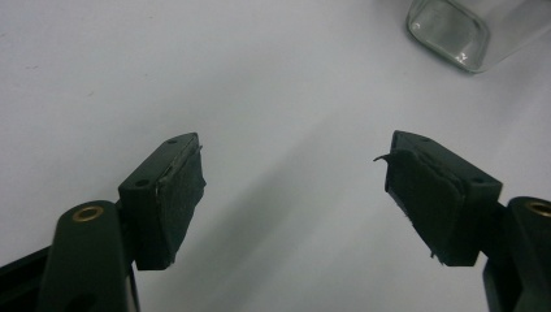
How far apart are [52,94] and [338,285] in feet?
0.577

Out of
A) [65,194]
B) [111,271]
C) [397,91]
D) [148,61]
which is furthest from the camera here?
[397,91]

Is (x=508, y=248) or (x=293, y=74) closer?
(x=508, y=248)

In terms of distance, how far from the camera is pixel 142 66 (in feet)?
0.520

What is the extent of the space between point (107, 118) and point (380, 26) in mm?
193

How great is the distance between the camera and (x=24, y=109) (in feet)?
0.453

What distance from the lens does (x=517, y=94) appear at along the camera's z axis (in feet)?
0.713

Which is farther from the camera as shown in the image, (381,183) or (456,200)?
(381,183)

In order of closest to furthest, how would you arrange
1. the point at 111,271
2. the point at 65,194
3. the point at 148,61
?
1. the point at 111,271
2. the point at 65,194
3. the point at 148,61

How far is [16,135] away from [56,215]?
0.045m

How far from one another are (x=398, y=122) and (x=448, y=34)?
100 mm

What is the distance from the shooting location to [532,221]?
0.201 ft

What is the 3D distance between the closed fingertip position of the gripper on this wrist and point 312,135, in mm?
63

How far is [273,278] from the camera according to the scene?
137mm

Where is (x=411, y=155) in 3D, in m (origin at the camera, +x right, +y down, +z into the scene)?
(0.044, 0.000, 0.090)

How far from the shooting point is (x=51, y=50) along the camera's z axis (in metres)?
0.151

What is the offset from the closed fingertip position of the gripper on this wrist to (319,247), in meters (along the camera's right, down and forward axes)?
(0.018, 0.052, 0.039)

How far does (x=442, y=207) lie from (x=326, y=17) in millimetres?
168

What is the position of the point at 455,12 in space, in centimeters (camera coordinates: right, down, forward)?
(14.9, -11.9, 23.2)

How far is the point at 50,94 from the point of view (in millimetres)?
143

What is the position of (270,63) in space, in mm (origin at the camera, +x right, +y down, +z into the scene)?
(-3, -59, 178)

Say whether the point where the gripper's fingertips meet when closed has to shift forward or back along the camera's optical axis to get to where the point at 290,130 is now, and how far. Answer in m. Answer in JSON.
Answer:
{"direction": "forward", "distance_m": 0.058}

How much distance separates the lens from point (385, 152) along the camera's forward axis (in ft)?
0.574

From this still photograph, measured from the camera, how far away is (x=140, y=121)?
14.9 centimetres

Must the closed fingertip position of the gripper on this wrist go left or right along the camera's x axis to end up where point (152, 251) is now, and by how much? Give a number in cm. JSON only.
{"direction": "left", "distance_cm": 3.7}

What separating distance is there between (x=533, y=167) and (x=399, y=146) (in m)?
0.170

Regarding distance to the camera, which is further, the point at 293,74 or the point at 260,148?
the point at 293,74
